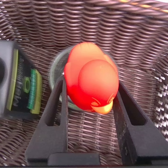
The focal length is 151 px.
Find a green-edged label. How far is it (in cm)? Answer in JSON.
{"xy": [22, 85], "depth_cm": 13.6}
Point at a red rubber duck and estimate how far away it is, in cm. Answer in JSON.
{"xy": [92, 77], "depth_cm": 9.4}
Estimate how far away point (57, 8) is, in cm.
16.0
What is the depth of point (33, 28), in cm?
20.2
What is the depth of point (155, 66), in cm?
21.4
